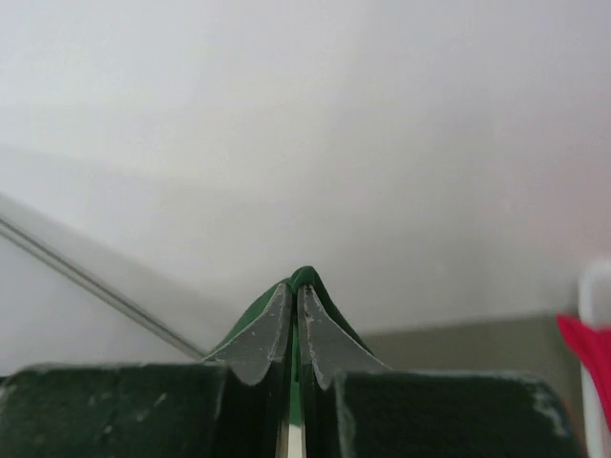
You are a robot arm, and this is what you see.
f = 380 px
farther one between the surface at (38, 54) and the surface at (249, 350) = surface at (38, 54)
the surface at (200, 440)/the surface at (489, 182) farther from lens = surface at (489, 182)
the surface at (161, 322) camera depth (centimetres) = 105
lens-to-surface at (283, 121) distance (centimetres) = 47
